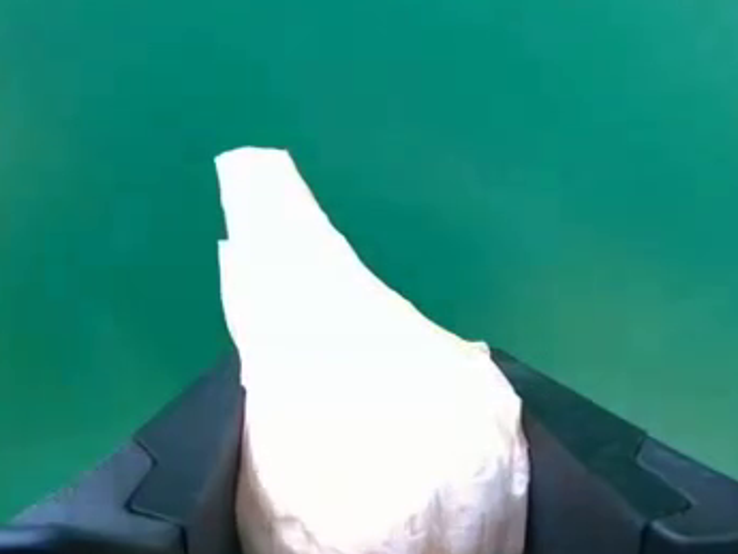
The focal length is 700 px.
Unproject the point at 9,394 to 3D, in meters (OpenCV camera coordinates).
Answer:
(-0.074, 0.024, 0.138)

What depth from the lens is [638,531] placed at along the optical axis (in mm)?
64

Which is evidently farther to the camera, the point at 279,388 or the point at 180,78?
the point at 180,78

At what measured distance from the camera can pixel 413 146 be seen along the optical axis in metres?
0.148

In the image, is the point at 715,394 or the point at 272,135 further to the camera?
the point at 715,394

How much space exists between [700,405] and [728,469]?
0.062ft

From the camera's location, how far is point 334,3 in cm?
14.0

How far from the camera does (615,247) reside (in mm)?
161

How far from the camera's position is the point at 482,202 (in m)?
0.153

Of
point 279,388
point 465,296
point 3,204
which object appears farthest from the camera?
point 465,296

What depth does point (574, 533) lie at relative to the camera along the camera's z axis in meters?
0.076

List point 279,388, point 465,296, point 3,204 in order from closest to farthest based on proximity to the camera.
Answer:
point 279,388 → point 3,204 → point 465,296

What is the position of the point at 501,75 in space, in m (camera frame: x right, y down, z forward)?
(0.028, -0.043, 0.150)

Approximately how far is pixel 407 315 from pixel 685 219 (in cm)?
9.1

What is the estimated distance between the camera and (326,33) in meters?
0.141

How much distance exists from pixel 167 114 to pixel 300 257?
55 mm

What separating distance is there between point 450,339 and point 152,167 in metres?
0.072

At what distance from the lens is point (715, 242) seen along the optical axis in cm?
16.5

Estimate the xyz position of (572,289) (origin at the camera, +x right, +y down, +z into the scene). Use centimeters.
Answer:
(4.5, 0.3, 16.0)

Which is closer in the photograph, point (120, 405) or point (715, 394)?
point (120, 405)

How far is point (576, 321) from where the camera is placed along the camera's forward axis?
161mm

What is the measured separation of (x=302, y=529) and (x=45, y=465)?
0.088 metres

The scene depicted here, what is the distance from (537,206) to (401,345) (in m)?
0.072
